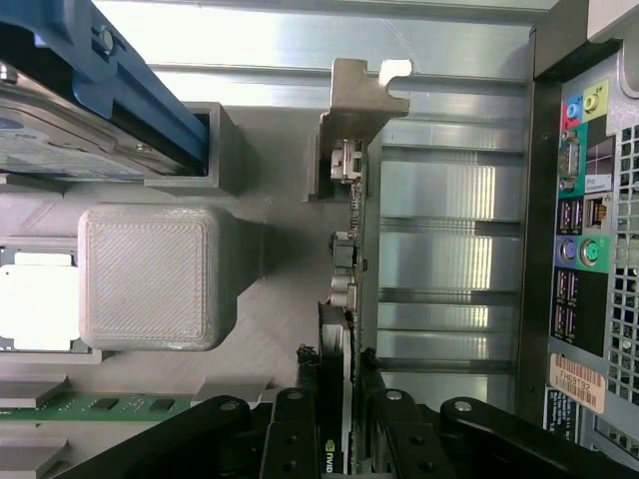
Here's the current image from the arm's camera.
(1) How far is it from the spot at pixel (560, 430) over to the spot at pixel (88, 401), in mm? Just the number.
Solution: 251
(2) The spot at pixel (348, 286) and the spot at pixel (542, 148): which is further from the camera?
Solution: spot at pixel (542, 148)
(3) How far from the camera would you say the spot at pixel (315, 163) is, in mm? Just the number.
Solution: 174
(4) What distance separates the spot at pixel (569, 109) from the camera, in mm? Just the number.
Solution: 196
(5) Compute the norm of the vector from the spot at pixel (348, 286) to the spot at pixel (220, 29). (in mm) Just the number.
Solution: 167
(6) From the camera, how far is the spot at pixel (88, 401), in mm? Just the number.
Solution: 203
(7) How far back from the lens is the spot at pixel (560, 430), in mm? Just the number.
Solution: 209
